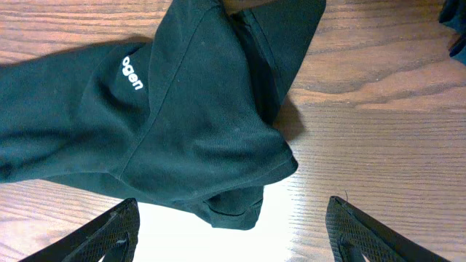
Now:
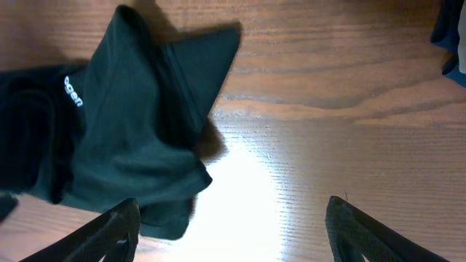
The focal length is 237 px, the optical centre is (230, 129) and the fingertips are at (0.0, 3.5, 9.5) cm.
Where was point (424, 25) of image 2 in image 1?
[431, 4]
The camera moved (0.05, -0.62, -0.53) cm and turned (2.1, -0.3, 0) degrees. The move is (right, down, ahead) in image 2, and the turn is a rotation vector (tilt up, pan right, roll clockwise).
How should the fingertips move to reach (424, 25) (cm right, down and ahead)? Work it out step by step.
Same point in image 1: (431, 4)
Lens distortion: small, but there's too little parallax to triangulate reliably
Depth by eye ≈ 19.8 cm
Right of the camera ≈ 16.4 cm
Down from the camera ≈ -8.9 cm
Offset = (right, down, depth) - fingertips = (16.4, -8.9, 19.8) - (0.0, 3.5, 9.5) = (16.4, -12.4, 10.3) cm
Between the fingers? no
